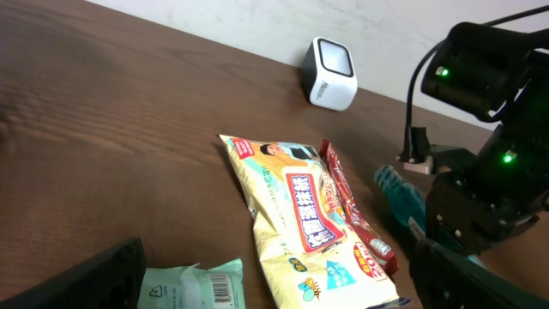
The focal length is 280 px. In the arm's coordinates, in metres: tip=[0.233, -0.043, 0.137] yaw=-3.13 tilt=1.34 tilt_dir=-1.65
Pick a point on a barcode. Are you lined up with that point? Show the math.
Barcode: pixel (222, 290)
Going straight down, the gripper lands: below the picture
Offset right in the picture ≈ 0.008 m
Offset up in the picture ≈ 0.039 m
Picture right, in the arm's axes = (cos(yaw), sin(yaw)) = (cos(-3.13), sin(-3.13)) = (-1.000, -0.012)
Picture up, in the arm's axes = (-sin(yaw), cos(yaw)) = (0.012, -1.000)
Move = offset right × picture right + offset up × picture up = 0.008 × (-1.000, -0.012) + 0.039 × (0.012, -1.000) = (-0.008, -0.039) m
Goal = tip + move = (0.233, -0.043) + (-0.008, -0.039) = (0.225, -0.082) m
Distance to move = √((-0.008)² + (-0.039)²) = 0.040 m
Lined up (within 0.02 m)? 0.040 ≥ 0.02, so no
